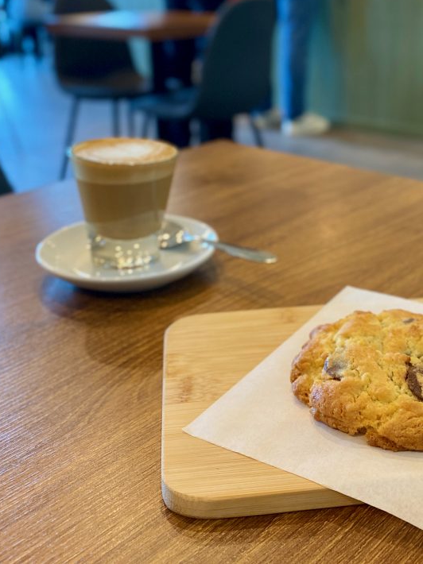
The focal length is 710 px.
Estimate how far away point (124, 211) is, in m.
0.625
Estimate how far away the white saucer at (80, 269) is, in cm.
63.6
